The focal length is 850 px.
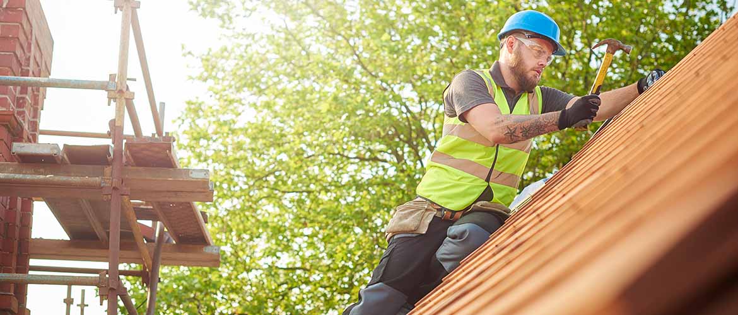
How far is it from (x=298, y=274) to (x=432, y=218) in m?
13.4

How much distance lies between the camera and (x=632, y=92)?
4.18m

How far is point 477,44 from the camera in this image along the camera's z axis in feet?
46.5

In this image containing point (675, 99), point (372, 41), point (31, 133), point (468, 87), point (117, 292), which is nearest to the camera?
point (675, 99)

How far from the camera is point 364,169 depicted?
55.1ft

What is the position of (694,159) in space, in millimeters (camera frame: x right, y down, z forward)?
(215, 1, 564)

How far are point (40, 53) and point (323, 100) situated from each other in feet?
28.6

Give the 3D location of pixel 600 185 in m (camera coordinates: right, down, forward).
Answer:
(0.31, 0.04, 1.14)

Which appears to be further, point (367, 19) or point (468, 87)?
point (367, 19)

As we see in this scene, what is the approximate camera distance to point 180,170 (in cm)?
620

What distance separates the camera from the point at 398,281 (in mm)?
3543

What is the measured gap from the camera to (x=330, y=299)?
16.3m

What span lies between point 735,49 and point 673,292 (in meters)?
1.58

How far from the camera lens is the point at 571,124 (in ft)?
11.5

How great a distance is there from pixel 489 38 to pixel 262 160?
5.50 m

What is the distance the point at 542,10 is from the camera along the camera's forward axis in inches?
572

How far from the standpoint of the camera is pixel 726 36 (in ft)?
10.4

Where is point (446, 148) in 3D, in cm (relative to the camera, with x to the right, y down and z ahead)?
(34, -4, 372)

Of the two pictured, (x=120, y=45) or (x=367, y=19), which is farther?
(x=367, y=19)

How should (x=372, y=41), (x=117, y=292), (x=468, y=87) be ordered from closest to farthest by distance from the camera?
1. (x=468, y=87)
2. (x=117, y=292)
3. (x=372, y=41)

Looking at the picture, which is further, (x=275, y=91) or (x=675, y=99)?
(x=275, y=91)

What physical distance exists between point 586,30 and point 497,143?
11830 millimetres

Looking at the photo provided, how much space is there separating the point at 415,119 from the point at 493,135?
12.6 metres
